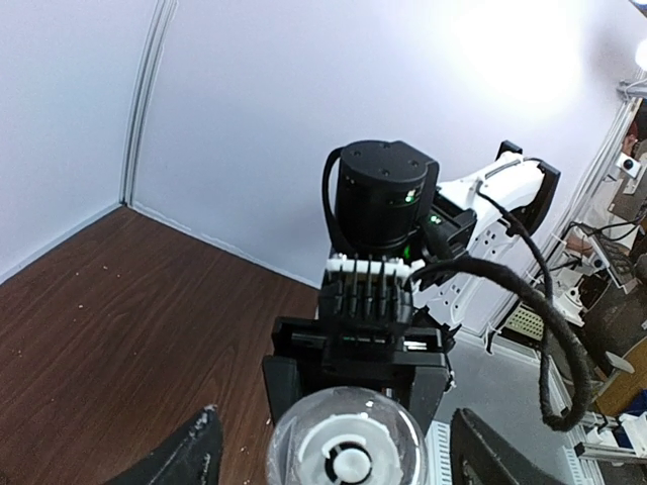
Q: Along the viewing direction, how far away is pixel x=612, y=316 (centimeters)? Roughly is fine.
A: 161 centimeters
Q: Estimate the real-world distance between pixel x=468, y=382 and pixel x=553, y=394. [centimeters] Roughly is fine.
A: 31 centimeters
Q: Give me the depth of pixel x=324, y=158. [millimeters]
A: 688 millimeters
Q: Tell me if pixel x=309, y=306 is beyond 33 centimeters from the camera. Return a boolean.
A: True
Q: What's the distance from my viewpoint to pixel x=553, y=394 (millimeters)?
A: 713 millimeters
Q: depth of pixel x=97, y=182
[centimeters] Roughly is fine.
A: 64 centimeters
